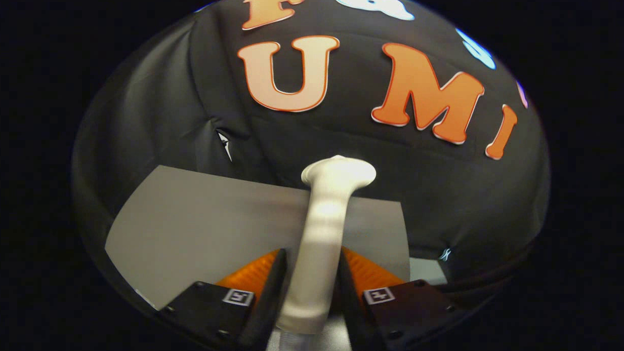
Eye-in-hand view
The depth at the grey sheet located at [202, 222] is 16 centimeters.
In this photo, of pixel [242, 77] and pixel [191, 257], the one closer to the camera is pixel [191, 257].
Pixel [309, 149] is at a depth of 58 centimeters.
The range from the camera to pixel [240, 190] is 20 centimeters.
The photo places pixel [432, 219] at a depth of 46 centimeters.
